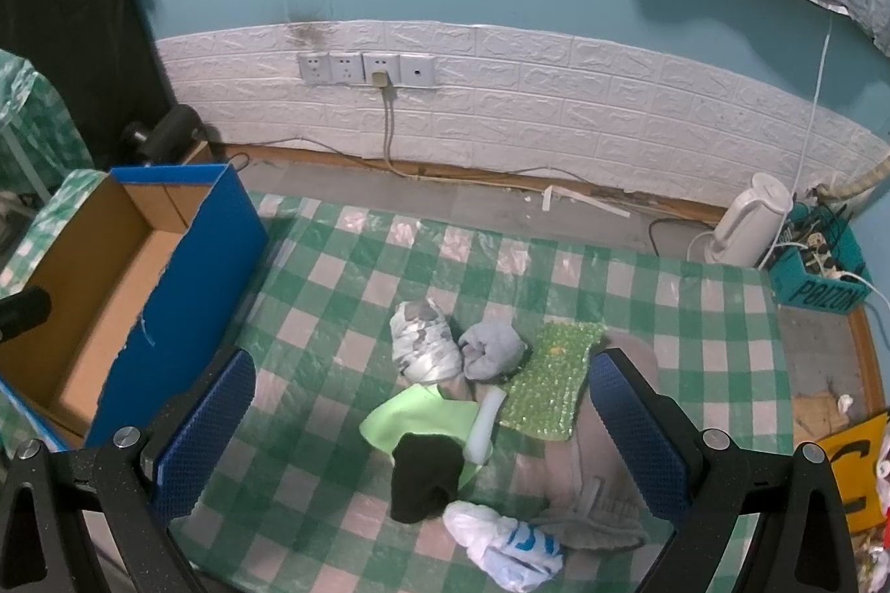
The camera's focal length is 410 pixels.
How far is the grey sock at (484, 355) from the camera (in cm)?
34.3
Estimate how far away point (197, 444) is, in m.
0.07
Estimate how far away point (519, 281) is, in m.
0.41
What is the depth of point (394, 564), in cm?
23.7
